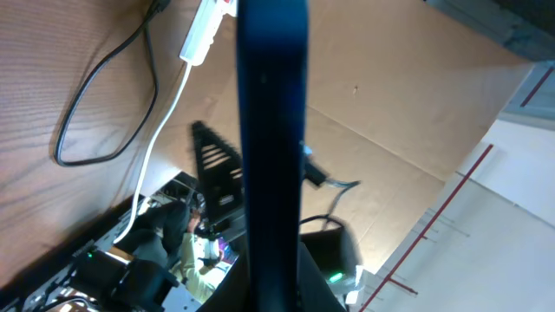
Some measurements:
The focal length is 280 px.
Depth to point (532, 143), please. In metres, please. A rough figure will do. Around 2.48 m.
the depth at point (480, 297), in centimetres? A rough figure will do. About 315 cm from the camera.
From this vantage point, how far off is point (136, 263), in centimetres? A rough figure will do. I'd estimate 44 cm.
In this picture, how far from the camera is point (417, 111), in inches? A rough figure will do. That's 35 in.
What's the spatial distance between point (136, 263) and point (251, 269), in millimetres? Somewhere around 464 mm.
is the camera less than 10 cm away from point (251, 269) Yes
